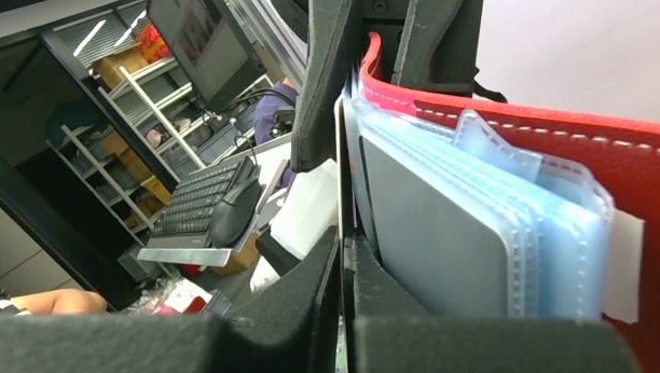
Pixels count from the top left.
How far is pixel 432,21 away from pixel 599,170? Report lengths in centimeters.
9.2 centimeters
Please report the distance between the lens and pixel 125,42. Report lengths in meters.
4.402 meters
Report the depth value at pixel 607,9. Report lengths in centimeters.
49.9 centimeters
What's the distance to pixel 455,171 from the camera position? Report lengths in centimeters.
9.5 centimeters
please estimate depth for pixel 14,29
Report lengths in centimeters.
386.2 centimeters
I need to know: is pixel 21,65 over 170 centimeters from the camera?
yes
